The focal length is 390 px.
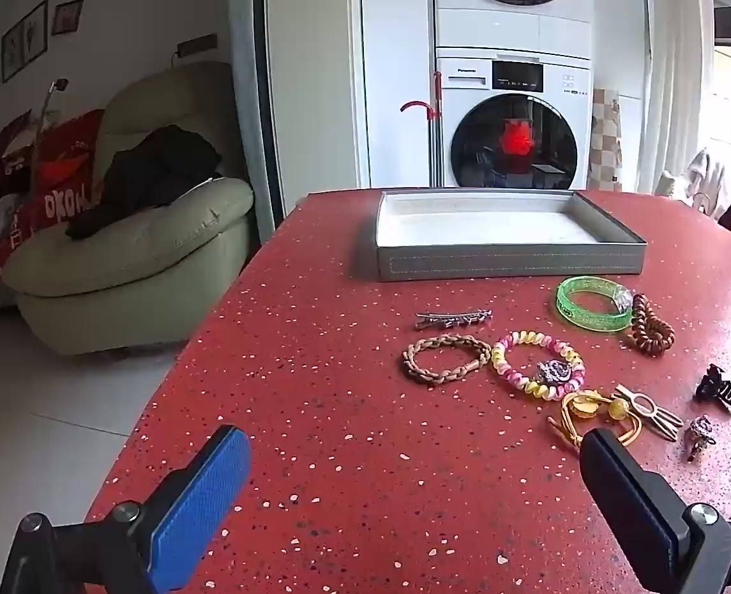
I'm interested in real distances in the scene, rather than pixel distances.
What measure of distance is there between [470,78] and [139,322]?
1370 millimetres

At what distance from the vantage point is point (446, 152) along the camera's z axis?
4.508 ft

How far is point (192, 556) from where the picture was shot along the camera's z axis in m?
0.07

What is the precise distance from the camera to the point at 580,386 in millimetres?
229

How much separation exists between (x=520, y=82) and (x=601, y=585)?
58.52 inches

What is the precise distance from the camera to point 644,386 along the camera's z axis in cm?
21.8

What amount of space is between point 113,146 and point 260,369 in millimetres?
1729

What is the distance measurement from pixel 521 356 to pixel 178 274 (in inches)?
39.16

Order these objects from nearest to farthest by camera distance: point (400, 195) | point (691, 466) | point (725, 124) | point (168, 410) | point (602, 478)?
point (602, 478) < point (691, 466) < point (168, 410) < point (400, 195) < point (725, 124)

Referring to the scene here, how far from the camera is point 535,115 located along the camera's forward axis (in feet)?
4.11

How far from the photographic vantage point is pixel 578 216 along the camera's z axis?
508mm

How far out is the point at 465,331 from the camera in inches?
11.89

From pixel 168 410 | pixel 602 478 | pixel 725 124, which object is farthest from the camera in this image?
pixel 725 124

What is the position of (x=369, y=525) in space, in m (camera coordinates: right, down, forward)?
(-0.001, 0.111, 0.169)

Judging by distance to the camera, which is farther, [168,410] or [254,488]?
[168,410]

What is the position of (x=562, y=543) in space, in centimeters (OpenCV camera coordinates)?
(8.9, 11.6, 14.1)

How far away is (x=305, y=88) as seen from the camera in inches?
41.99

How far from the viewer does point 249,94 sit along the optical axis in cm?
110.1

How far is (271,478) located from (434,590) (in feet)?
0.36

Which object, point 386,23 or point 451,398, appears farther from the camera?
point 386,23

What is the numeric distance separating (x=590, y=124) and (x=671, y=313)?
1301 mm

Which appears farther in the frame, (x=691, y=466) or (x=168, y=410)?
(x=168, y=410)

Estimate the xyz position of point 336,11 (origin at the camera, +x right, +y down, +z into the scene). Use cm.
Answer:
(-11.3, -83.4, 93.5)
